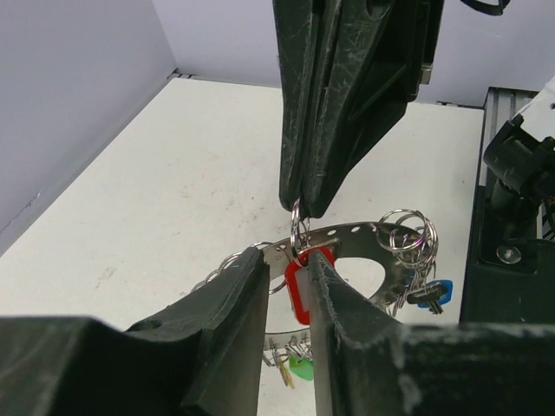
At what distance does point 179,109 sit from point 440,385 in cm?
87.4

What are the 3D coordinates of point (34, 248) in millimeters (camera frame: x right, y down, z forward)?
(-404, 67, 641)

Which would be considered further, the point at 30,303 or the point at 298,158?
the point at 30,303

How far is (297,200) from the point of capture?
0.15 metres

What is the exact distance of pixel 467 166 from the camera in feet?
1.96

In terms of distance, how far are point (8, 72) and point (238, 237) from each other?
18.23 inches

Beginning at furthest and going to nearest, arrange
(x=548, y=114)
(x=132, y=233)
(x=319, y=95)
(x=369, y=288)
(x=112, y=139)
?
(x=112, y=139), (x=132, y=233), (x=369, y=288), (x=548, y=114), (x=319, y=95)

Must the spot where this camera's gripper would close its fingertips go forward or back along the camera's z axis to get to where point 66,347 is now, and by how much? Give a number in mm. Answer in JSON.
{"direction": "back", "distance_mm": 116}

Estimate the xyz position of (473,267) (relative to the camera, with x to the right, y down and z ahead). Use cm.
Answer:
(26.0, 7.9, 48.0)

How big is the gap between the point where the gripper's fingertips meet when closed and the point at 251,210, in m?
0.47

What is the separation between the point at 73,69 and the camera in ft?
2.40

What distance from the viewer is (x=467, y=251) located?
0.50 m

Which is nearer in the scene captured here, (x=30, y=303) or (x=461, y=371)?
(x=461, y=371)

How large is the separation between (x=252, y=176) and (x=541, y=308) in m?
0.47

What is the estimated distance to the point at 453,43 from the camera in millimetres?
673

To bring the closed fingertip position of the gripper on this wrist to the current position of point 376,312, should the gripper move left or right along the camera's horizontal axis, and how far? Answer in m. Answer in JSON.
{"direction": "right", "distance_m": 0.018}

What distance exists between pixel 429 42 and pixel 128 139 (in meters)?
0.74

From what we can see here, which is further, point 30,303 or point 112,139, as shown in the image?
point 112,139

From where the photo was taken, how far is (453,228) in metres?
0.53

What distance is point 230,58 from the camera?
2.952ft

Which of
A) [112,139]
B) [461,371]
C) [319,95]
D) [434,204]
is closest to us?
[461,371]

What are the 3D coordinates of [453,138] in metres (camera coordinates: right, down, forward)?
(0.310, -0.123, 0.645)

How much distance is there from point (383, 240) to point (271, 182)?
18.96 inches

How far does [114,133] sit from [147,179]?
0.657 feet

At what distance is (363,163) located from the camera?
0.64 metres

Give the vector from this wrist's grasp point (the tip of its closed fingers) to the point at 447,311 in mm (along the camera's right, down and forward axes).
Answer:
(208, 110, 303)

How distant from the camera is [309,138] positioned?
0.15m
